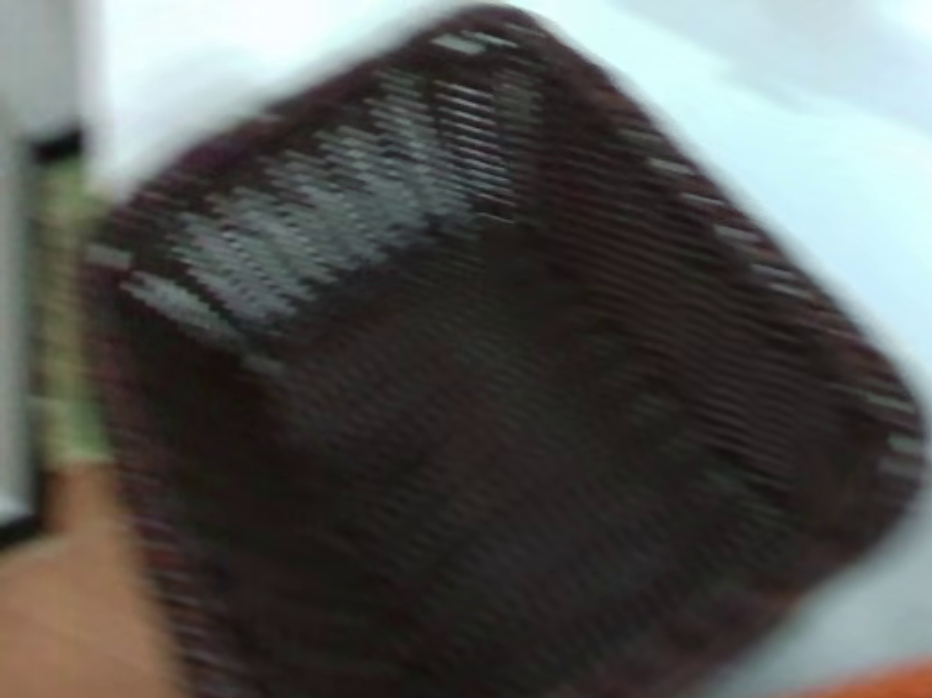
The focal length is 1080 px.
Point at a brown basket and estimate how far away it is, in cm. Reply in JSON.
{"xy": [482, 429], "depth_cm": 41.8}
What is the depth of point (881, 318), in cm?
41.4
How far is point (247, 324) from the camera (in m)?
0.453
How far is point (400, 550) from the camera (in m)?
0.394
